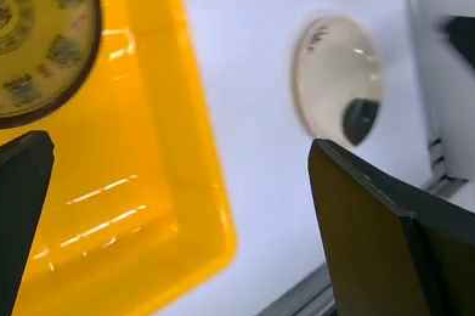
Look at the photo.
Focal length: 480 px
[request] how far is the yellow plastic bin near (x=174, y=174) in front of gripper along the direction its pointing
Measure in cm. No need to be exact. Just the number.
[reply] 12
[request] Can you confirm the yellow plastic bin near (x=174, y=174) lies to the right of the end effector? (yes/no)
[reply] No.
